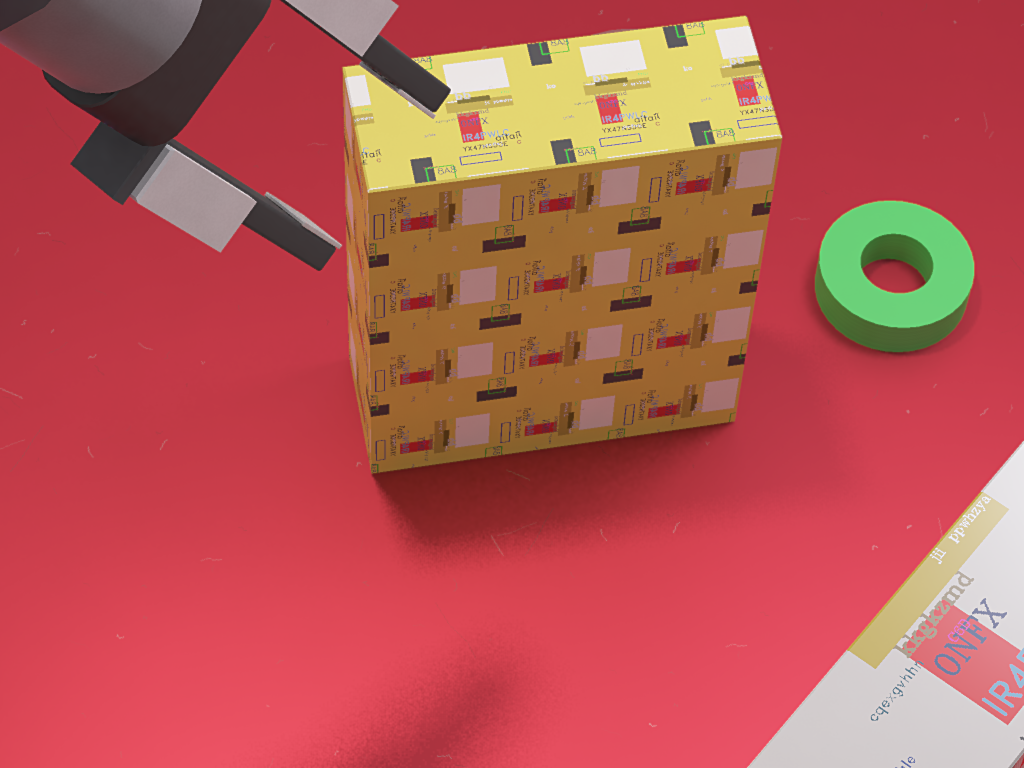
Query: In this image, which is closer: the spot at pixel [514, 298] or the spot at pixel [294, 100]?
A) the spot at pixel [294, 100]
B) the spot at pixel [514, 298]
Result: B)
Query: So how far away from us is the box located at [556, 242] in this picture?
A) 2.2 m
B) 1.2 m
C) 3.8 m
Result: B)
Query: So how far away from us is the spot at pixel [318, 758] in this picture?
A) 0.7 m
B) 1.3 m
C) 2.4 m
Result: B)
Query: Tell me the distance from the viewpoint to the spot at pixel [938, 532].
A) 1.3 m
B) 0.9 m
C) 0.5 m
Result: A)
Query: How far is the spot at pixel [782, 221] from me, looking through this camera?
A) 2.3 m
B) 3.6 m
C) 1.4 m
Result: C)
Query: What's the camera depth reading for the spot at pixel [648, 366]?
A) 2.2 m
B) 1.3 m
C) 3.6 m
D) 5.9 m
Result: B)
Query: I'd like the distance from the camera to the spot at pixel [486, 487].
A) 0.7 m
B) 2.6 m
C) 0.4 m
D) 1.3 m
Result: D)
